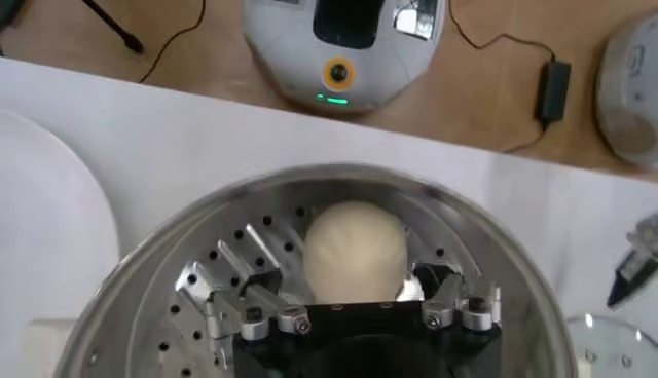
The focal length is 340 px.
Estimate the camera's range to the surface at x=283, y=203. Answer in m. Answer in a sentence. I'd estimate 0.243 m.
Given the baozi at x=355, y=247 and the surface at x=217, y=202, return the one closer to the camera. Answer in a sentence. The surface at x=217, y=202 is nearer the lens.
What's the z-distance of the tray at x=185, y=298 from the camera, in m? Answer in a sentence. The depth is 0.243 m.
